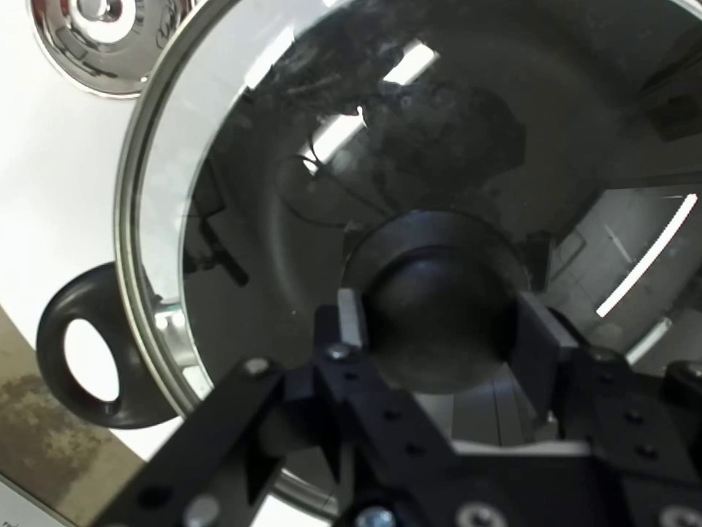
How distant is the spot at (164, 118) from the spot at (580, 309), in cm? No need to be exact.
18 cm
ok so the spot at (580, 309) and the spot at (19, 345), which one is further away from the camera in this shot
the spot at (19, 345)
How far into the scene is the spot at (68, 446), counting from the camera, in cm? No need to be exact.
142 cm
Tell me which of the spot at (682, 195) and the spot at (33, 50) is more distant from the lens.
the spot at (33, 50)
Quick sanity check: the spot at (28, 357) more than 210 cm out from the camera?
no
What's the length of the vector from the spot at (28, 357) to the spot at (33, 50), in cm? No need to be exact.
126 cm
